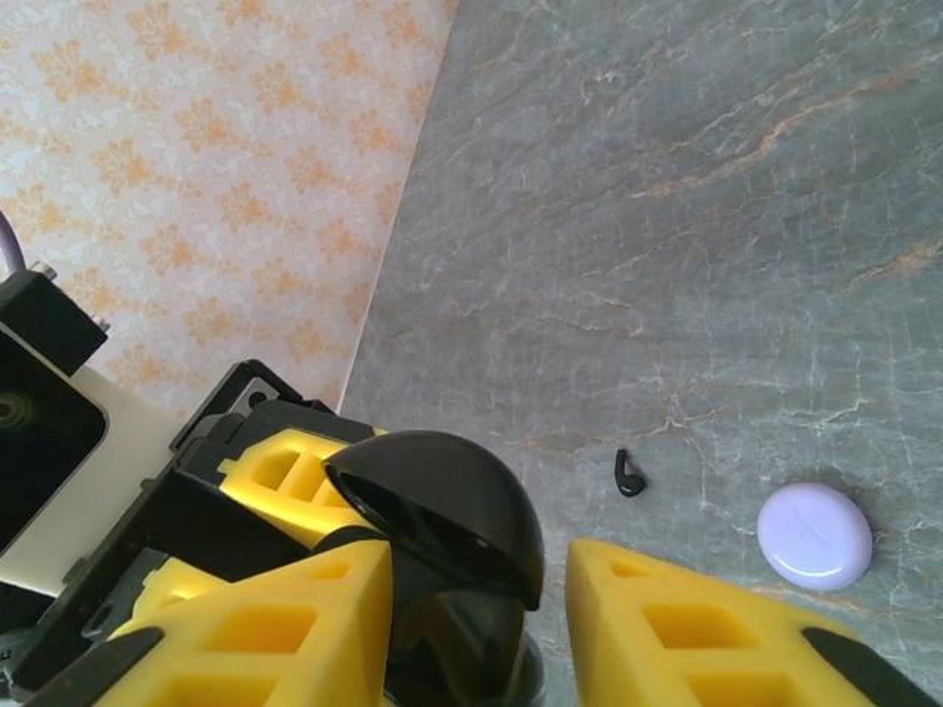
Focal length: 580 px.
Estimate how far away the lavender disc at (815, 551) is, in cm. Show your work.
True span ≈ 4.9 cm
Edge pixels: (815, 483), (815, 589)
Span in the image = 589 - 483 = 106 px
Depth = focal length * true span / span in the image = 580 * 4.9 / 106 = 26.8 cm
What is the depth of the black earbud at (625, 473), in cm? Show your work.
True span ≈ 2.6 cm
Edge pixels: (616, 459), (639, 493)
Span in the image = sqrt((639 - 616)^2 + (493 - 459)^2) = 41 px
Depth = focal length * true span / span in the image = 580 * 2.6 / 41 = 36.8 cm
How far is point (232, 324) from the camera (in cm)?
70.9
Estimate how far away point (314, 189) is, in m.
0.72
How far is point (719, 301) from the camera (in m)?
0.35
